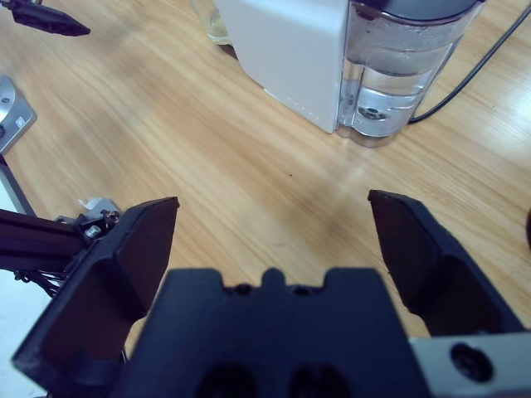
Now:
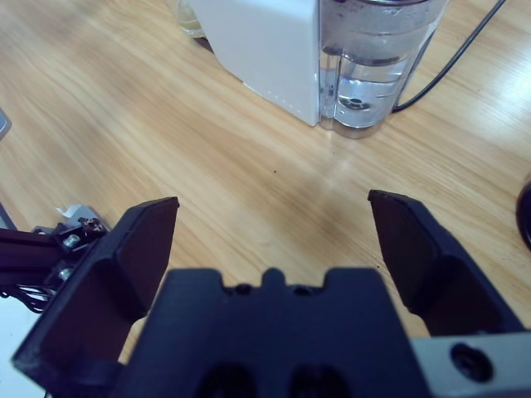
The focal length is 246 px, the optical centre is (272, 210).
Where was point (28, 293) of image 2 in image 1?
[49, 280]
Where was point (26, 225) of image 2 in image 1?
[47, 214]
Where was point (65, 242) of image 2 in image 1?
[87, 232]
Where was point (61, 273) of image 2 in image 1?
hidden
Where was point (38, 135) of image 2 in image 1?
[63, 129]
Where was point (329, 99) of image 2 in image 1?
[348, 108]
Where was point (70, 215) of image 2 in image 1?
[92, 207]
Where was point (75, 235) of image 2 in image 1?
[97, 227]
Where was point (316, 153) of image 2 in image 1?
[332, 160]
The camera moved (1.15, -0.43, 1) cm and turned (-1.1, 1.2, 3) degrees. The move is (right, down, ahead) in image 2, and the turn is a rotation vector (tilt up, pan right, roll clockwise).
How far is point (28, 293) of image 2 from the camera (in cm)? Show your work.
Match in image 1: (49, 280)
Lens distortion: too large to triangulate
Estimated depth ≈ 26.5 cm
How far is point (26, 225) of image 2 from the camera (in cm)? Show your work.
Match in image 1: (47, 214)
Lens distortion: too large to triangulate
Estimated depth ≈ 36.1 cm
